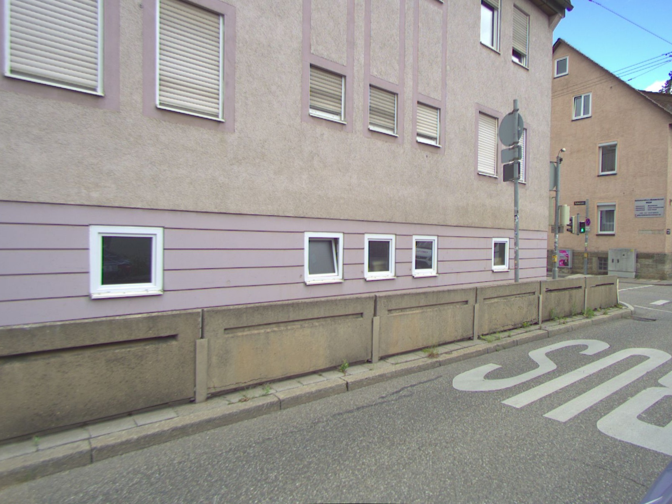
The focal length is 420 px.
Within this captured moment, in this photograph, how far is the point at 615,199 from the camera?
20.5 m

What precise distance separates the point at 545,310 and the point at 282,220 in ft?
17.2

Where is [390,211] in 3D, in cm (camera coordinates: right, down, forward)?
(102, -73, 765)

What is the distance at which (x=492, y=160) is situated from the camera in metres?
9.68

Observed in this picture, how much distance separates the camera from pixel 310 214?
21.5ft

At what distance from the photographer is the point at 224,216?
574cm

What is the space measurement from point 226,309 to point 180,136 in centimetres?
223

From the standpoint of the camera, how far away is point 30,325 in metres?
4.47

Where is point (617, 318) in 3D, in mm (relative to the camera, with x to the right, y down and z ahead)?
(6225, 1426, 8927)

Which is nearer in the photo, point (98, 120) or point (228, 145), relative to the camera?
point (98, 120)

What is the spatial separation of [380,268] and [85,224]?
473 cm

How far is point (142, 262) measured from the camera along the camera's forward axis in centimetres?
517

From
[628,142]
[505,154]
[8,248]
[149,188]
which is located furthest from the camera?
[628,142]

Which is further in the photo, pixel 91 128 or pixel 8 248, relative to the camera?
pixel 91 128

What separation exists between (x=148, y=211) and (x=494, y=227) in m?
7.57

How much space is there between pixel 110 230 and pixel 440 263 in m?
6.03

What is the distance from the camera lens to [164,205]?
5.26 metres

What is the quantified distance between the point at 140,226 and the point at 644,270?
2257cm

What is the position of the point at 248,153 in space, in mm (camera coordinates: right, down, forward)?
(-1224, -1318, 5879)

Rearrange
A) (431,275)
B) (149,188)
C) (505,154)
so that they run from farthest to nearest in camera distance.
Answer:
1. (431,275)
2. (505,154)
3. (149,188)

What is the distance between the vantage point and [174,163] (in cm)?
529

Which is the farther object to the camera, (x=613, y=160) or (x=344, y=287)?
(x=613, y=160)

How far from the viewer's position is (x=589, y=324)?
26.6 ft
